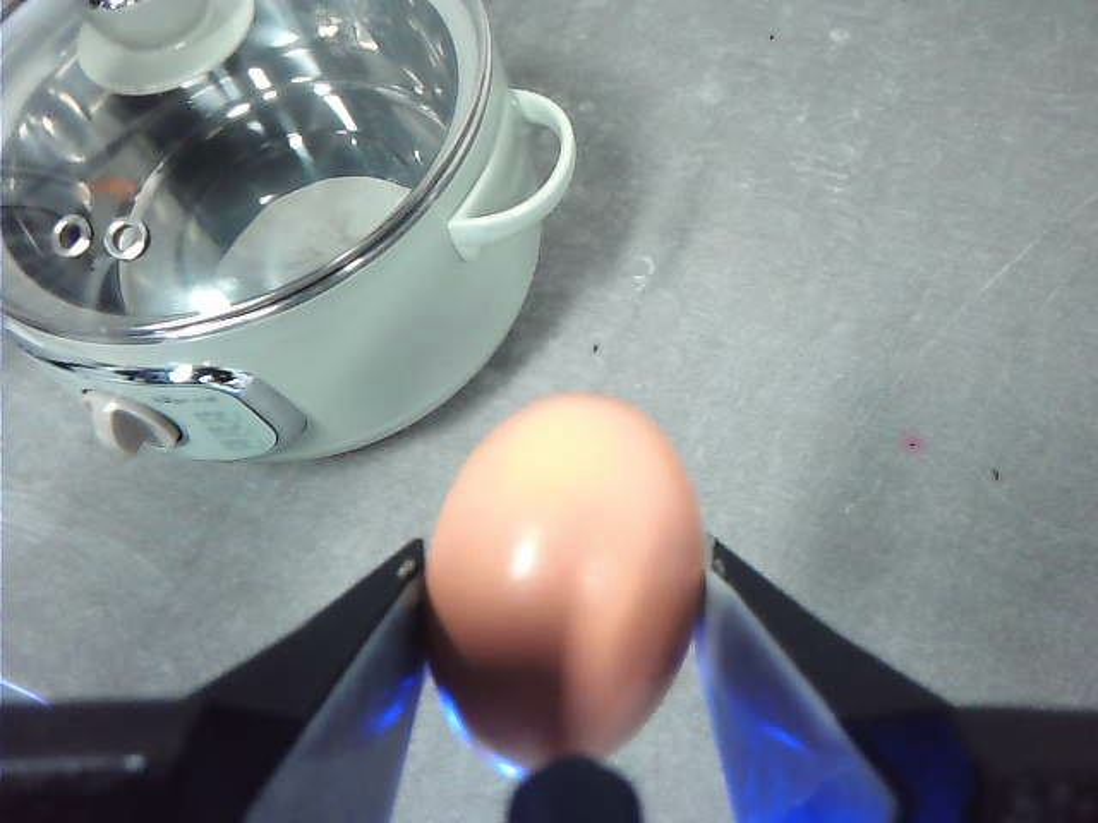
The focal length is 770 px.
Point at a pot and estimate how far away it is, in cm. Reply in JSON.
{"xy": [277, 204], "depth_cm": 43.3}
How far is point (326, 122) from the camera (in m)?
0.418
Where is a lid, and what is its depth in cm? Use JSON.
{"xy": [211, 158], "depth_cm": 42.3}
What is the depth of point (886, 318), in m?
0.392
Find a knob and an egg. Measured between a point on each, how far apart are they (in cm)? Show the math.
Knob: pixel (124, 424), depth ≈ 31.1 cm
Egg: pixel (567, 556), depth ≈ 9.9 cm
Offset in the image plane ≈ 17.6 cm
Depth offset = 31.1 − 9.9 = 21.2 cm
Straight-line distance = √(offset in the image plane² + depth offset²) = √(17.6² + 21.2²) = 27.6 cm
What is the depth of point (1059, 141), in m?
0.422
